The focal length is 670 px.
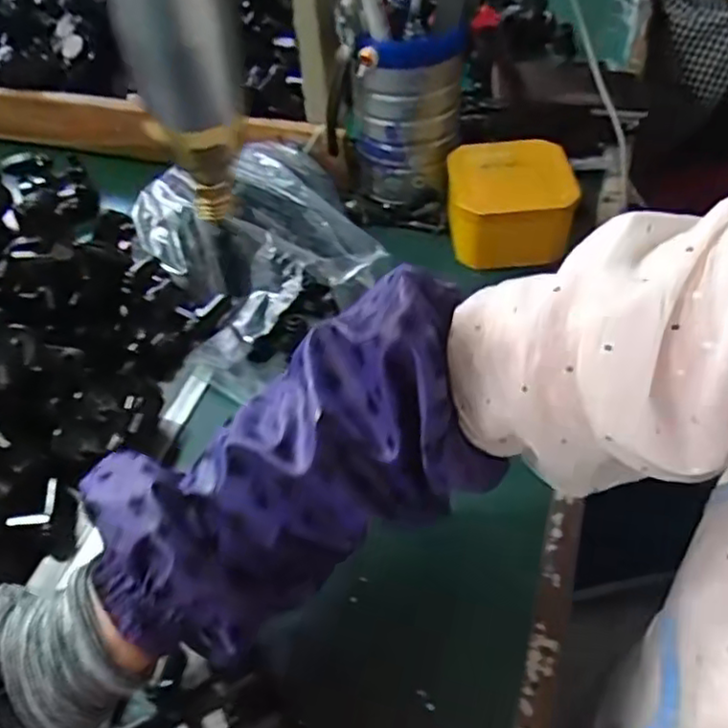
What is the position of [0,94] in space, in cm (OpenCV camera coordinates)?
(-41.5, -30.8, 76.4)

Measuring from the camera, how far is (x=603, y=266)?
26.2cm

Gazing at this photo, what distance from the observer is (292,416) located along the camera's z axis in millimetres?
309

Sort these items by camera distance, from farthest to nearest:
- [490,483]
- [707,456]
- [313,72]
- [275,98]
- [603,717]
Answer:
[275,98], [313,72], [603,717], [490,483], [707,456]

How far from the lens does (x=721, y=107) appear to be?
1.01 metres

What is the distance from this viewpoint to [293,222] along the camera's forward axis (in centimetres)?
55.7

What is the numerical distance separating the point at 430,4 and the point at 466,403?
427 mm

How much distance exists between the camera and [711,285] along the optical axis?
0.23 metres

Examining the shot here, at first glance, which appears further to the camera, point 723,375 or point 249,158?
point 249,158

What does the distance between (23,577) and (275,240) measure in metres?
0.30

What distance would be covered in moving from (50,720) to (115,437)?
0.20 meters

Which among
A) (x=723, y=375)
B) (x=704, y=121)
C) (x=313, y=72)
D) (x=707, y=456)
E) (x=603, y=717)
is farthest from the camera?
(x=704, y=121)

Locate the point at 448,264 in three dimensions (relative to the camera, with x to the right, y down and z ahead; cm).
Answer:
(8.2, -9.6, 64.9)

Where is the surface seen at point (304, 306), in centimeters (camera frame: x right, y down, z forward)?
(-5.0, -4.9, 56.3)

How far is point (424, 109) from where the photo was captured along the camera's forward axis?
22.91 inches

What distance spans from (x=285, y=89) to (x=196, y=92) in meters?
0.49

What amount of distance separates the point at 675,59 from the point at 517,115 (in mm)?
414

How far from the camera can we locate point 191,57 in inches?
9.67

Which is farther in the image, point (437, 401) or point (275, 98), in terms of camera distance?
point (275, 98)

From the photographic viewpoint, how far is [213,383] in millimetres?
519

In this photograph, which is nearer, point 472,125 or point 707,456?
point 707,456

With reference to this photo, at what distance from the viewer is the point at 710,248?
0.766ft

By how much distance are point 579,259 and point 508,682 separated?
32.2cm
